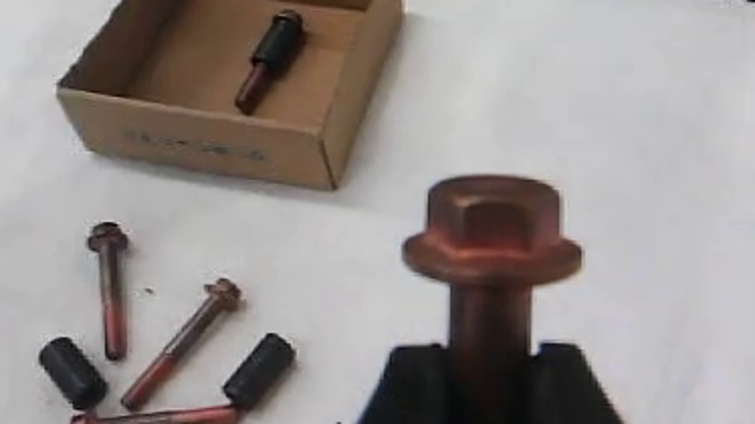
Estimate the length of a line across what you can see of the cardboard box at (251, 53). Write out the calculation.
True span ≈ 15.9 cm
Edge pixels: (100, 30), (377, 73)
Span in the image = √((377 - 100)² + (73 - 30)²) = 280 px
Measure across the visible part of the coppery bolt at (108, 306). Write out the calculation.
True span ≈ 7.1 cm
Edge pixels: (108, 223), (108, 358)
Span in the image = 358 - 223 = 135 px
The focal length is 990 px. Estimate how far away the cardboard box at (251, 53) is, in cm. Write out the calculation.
Distance = focal length × true span / span in the image = 990 × 15.9 / 280 = 56.2 cm
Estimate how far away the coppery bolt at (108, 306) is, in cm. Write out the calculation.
Distance = focal length × true span / span in the image = 990 × 7.1 / 135 = 52.1 cm
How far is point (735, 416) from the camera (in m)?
0.454
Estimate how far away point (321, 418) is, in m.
0.460
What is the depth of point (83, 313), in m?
0.499
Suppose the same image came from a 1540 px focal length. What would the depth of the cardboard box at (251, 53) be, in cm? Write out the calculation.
Distance = focal length × true span / span in the image = 1540 × 15.9 / 280 = 87.5 cm
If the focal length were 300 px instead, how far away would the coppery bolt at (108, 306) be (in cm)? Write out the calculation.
Distance = focal length × true span / span in the image = 300 × 7.1 / 135 = 15.8 cm
